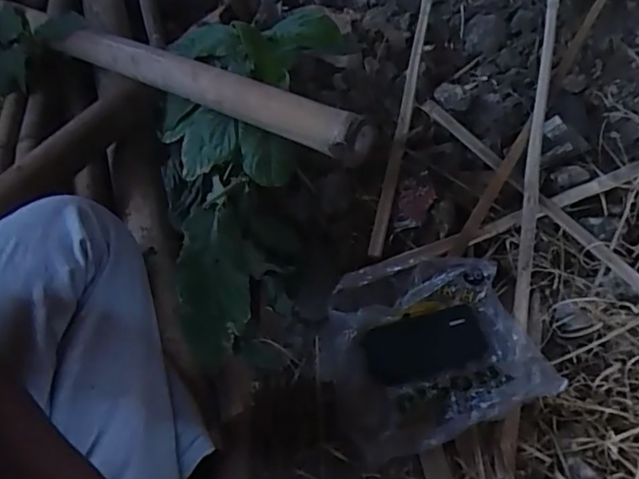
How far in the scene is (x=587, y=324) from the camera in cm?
82.7

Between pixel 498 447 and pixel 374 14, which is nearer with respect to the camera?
pixel 498 447

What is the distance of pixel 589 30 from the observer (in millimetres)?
1134

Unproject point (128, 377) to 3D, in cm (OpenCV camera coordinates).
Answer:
(-17.7, 12.8, 51.1)

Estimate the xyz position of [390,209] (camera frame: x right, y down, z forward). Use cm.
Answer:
(11.6, -4.9, 89.6)

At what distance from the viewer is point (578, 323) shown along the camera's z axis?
32.68 inches

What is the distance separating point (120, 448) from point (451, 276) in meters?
0.494

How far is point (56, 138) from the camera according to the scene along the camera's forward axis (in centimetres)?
74.3

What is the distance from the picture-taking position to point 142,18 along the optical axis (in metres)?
1.077

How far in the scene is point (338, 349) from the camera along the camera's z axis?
0.764 m

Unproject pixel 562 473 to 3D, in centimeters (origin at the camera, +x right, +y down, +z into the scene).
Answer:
(30.7, 29.5, 69.4)

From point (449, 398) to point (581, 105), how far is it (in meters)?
0.657

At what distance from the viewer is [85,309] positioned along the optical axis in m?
0.514

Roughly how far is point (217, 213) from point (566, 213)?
577mm

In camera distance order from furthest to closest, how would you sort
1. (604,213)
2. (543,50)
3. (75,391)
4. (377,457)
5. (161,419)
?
(543,50)
(604,213)
(377,457)
(161,419)
(75,391)

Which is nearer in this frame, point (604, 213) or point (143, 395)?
point (143, 395)

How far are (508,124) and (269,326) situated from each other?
583 millimetres

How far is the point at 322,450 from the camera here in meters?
0.697

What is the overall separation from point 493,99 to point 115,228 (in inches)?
30.13

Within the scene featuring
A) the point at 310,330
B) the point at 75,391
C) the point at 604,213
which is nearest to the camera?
the point at 75,391

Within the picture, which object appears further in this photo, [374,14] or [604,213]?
[374,14]

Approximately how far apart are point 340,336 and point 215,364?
0.195 m

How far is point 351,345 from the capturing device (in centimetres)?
77.1
